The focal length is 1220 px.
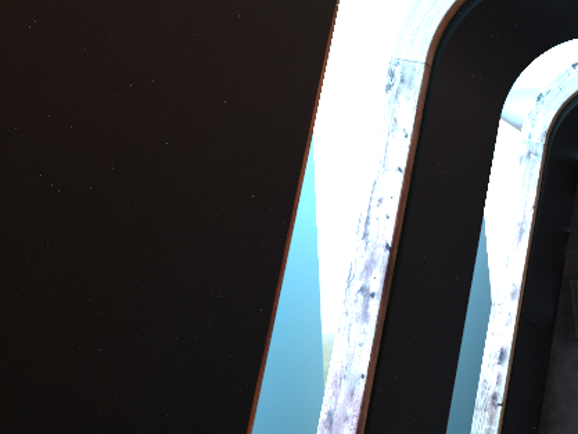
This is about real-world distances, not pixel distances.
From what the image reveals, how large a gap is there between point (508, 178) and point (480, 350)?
292 cm

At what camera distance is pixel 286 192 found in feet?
14.2

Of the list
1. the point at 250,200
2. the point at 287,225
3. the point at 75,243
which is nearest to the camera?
the point at 75,243

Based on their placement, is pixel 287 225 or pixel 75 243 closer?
pixel 75 243

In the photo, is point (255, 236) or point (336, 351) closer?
point (255, 236)

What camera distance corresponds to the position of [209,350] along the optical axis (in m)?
4.02

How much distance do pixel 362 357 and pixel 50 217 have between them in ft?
9.72

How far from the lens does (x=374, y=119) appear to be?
368 inches

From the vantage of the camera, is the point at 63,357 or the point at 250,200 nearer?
the point at 63,357

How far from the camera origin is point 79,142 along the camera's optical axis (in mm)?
3026

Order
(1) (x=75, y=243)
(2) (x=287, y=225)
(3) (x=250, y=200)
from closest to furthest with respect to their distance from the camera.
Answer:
1. (1) (x=75, y=243)
2. (3) (x=250, y=200)
3. (2) (x=287, y=225)

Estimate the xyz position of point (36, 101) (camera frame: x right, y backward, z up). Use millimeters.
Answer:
(-579, -2816, 259)

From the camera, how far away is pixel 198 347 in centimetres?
393

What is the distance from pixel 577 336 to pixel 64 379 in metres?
7.62

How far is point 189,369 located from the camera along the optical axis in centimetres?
390

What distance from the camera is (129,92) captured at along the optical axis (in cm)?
319

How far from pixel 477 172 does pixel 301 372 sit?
1508 mm

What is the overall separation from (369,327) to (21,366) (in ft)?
9.48

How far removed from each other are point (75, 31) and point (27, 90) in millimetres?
212

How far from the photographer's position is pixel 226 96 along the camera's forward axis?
3734 millimetres

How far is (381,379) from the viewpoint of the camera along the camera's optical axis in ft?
19.3

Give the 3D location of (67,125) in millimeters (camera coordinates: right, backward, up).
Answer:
(-532, -2957, 216)

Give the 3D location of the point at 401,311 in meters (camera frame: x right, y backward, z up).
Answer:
(0.53, -5.98, -0.42)
